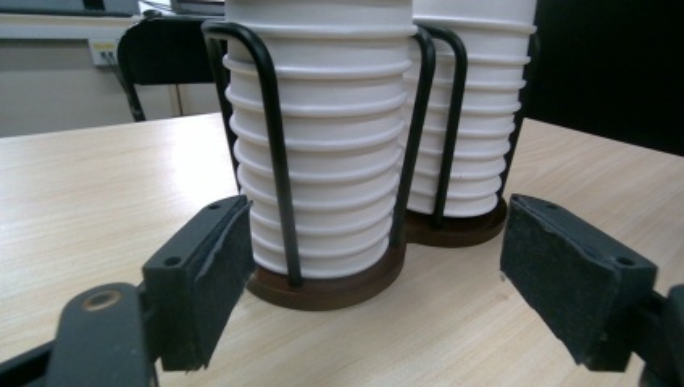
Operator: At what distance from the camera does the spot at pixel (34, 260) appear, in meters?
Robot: approx. 0.201 meters
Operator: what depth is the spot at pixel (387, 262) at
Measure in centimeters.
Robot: approx. 19.7 centimeters
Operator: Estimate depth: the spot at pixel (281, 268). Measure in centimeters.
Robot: approx. 18.1 centimeters
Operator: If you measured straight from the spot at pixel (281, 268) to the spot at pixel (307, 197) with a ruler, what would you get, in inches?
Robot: approx. 1.8 inches
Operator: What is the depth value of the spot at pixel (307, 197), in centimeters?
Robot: approx. 15.8 centimeters
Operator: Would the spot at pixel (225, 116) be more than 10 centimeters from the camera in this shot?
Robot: yes
